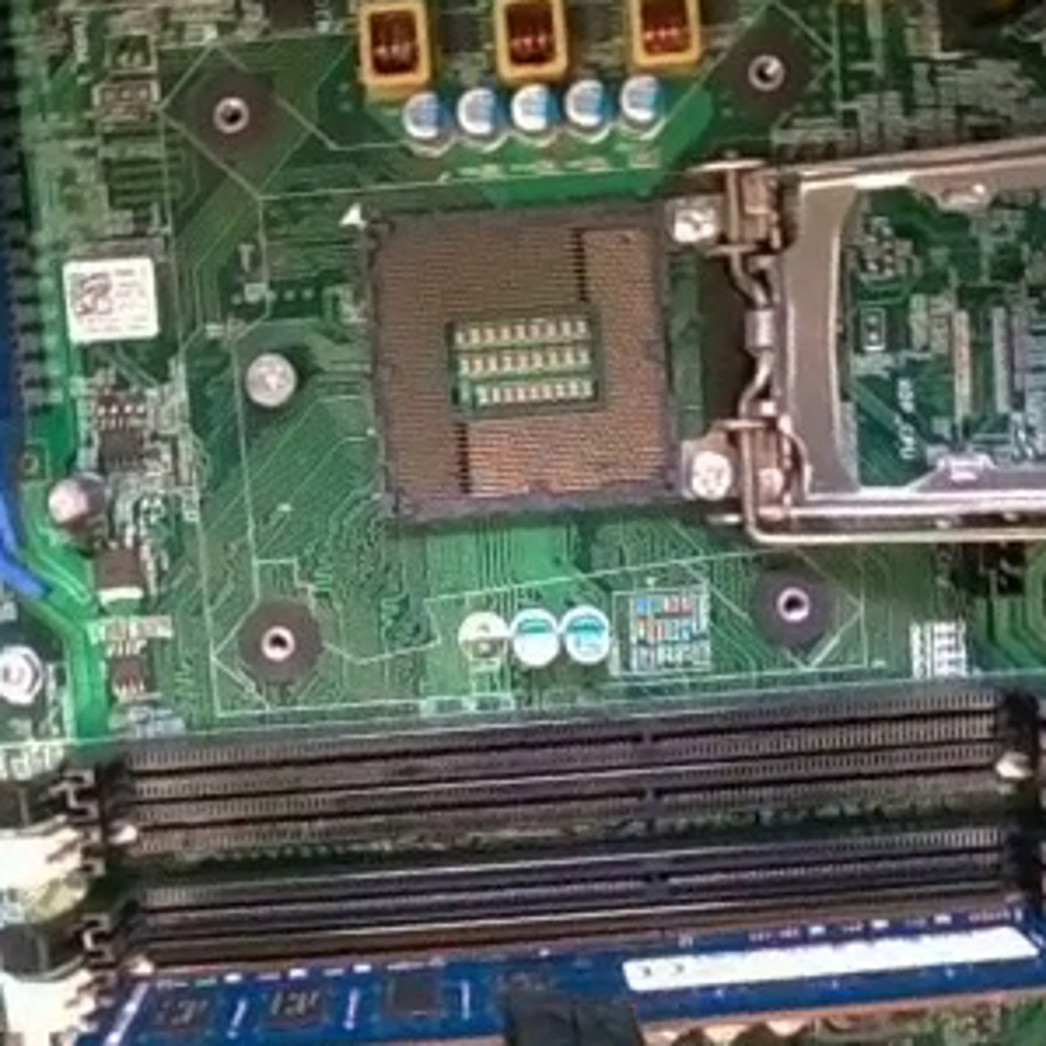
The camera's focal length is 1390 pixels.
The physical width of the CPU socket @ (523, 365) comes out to 40 mm.
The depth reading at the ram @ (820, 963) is 183 mm.
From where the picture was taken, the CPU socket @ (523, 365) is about 198 mm away.
